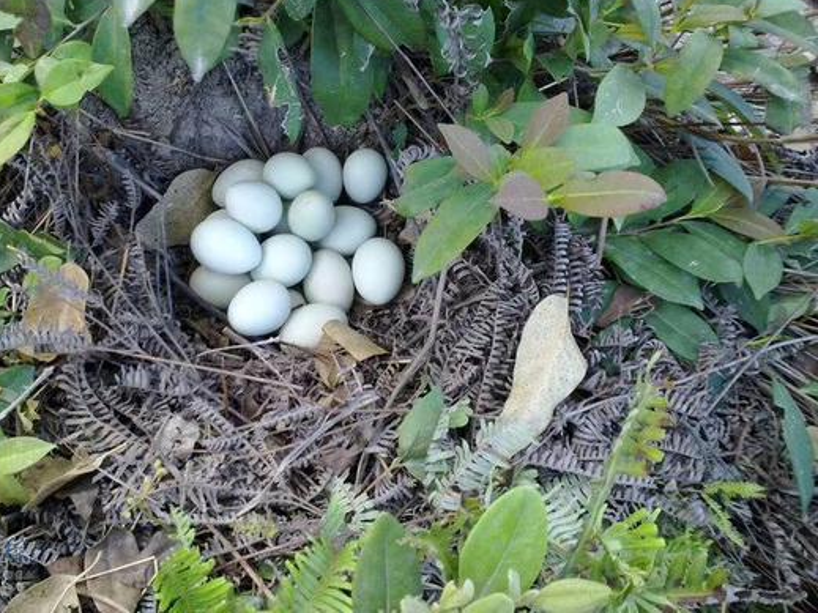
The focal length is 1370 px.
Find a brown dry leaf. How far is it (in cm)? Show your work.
Pixel: (59, 306)
Edges: (32, 355), (79, 267)
Size in pixels = √((79 - 32)² + (355 - 267)²) = 100 px
Real size ≈ 6.8 cm
Depth = focal length · real size / size in pixels = 1370 · 6.8 / 100 = 93.2 cm
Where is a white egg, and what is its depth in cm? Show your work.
Pixel: (226, 246)
Edges: (191, 234), (260, 259)
Size in pixels = √((260 - 191)² + (259 - 234)²) = 73 px
Real size ≈ 5.6 cm
Depth = focal length · real size / size in pixels = 1370 · 5.6 / 73 = 105.1 cm
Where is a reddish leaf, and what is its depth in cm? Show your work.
Pixel: (610, 194)
Edges: (554, 197), (665, 193)
Size in pixels = √((665 - 554)² + (197 - 193)²) = 111 px
Real size ≈ 6.8 cm
Depth = focal length · real size / size in pixels = 1370 · 6.8 / 111 = 83.9 cm
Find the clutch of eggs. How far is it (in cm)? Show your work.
Pixel: (295, 243)
Edges: (199, 295), (386, 180)
Size in pixels = √((386 - 199)² + (295 - 180)²) = 220 px
Real size ≈ 17.1 cm
Depth = focal length · real size / size in pixels = 1370 · 17.1 / 220 = 106.5 cm
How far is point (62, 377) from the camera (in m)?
0.93
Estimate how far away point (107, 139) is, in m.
1.05
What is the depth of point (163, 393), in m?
0.95
